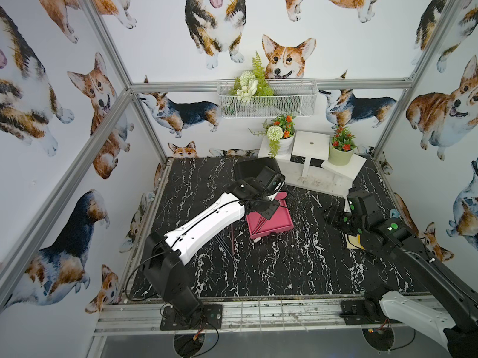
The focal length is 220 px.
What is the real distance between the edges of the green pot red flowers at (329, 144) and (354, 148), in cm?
9.9
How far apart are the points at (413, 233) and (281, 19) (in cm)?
79.0
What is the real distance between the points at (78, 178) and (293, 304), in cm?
79.0
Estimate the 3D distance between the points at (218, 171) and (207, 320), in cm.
67.0
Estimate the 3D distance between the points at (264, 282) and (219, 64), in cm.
86.6
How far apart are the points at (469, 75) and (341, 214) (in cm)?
62.1
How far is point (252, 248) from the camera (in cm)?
91.1
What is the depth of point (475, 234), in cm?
71.4
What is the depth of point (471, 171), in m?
0.715
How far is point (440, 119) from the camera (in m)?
0.844
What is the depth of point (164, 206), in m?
1.046
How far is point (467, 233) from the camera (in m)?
0.735
